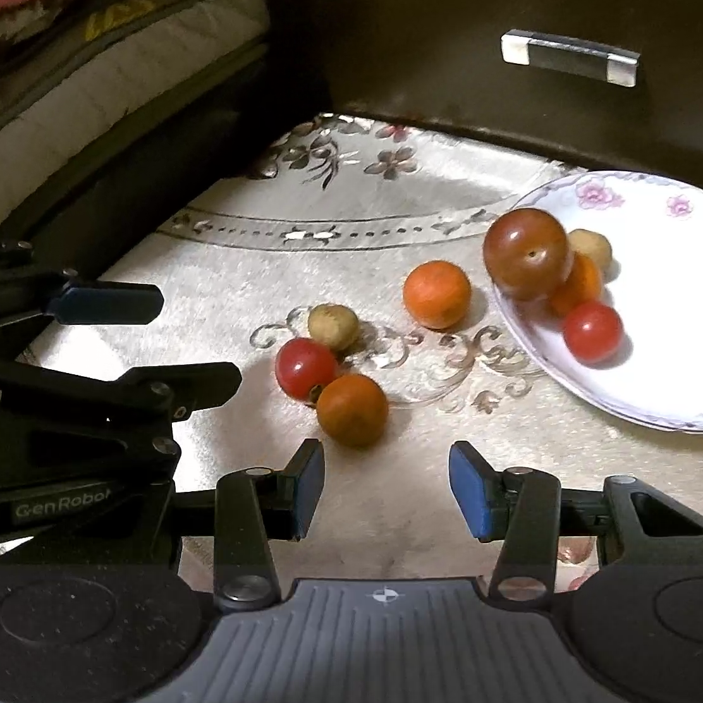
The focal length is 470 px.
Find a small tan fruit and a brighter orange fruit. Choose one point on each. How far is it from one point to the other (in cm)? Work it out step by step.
Small tan fruit: at (333, 325), depth ≈ 22.8 cm
Brighter orange fruit: at (436, 295), depth ≈ 22.7 cm
Offset across the image ≈ 5.2 cm
Depth offset = 22.8 − 22.7 = 0.1 cm
Straight-line distance = √(offset across the image² + depth offset²) = √(5.2² + 0.1²) = 5.2 cm
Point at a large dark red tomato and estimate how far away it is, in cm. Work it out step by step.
Location: (526, 262)
Opposite edges: (492, 225), (563, 283)
Size in the image = √((563 − 492)² + (283 − 225)²) = 92 px
Actual size ≈ 3.9 cm
Depth = focal length × actual size ÷ size in the image = 470 × 3.9 ÷ 92 = 19.9 cm
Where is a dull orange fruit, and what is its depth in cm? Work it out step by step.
Location: (352, 409)
Opposite edges: (325, 388), (383, 433)
Size in the image = √((383 − 325)² + (433 − 388)²) = 73 px
Actual size ≈ 3.2 cm
Depth = focal length × actual size ÷ size in the image = 470 × 3.2 ÷ 73 = 20.6 cm
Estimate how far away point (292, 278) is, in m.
0.282
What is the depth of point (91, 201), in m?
0.294
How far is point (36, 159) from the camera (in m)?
0.244
